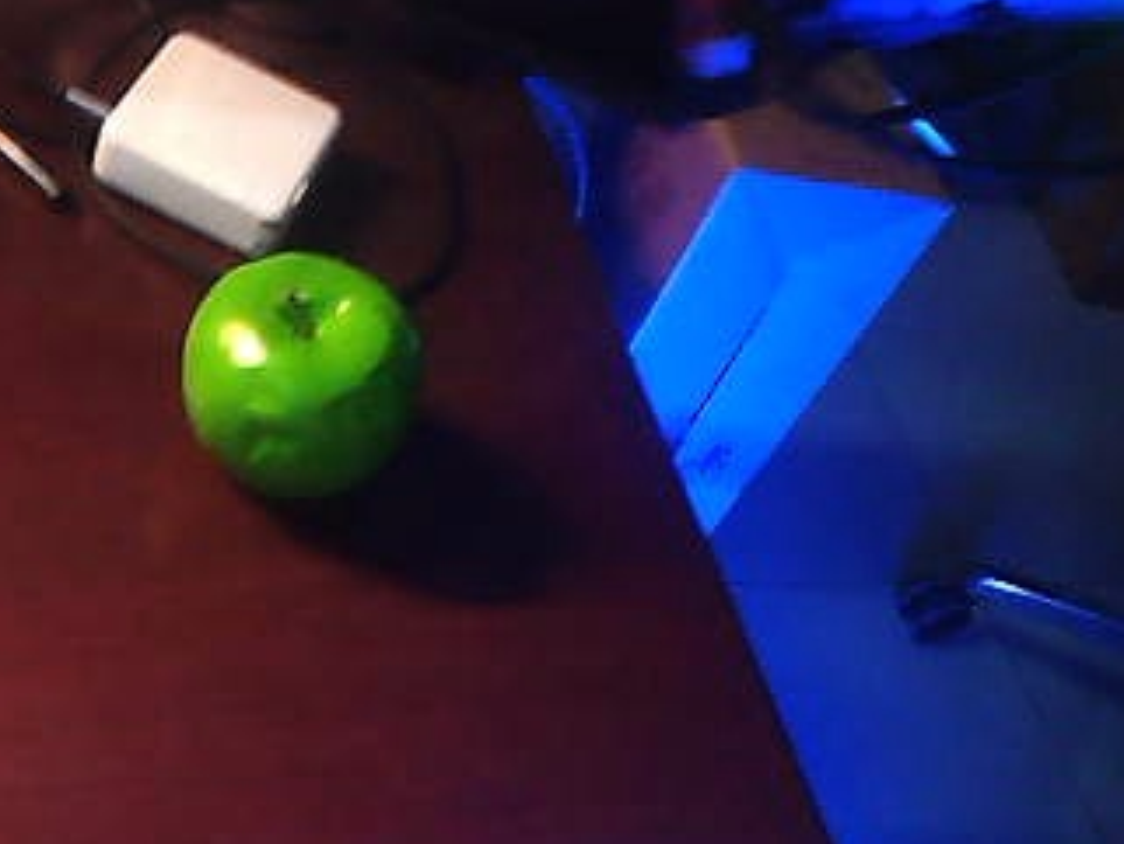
1. Let's figure out how wide the apple at pixel 302,355 is.
A) 29.5 cm
B) 15.2 cm
C) 7.8 cm
C
2. Edge to edge, how wide is the white charger at pixel 208,138?
A) 12.9 cm
B) 8.0 cm
B
3. Which lies at the greater depth: the apple at pixel 302,355 or the white charger at pixel 208,138?
A) the white charger
B) the apple
A
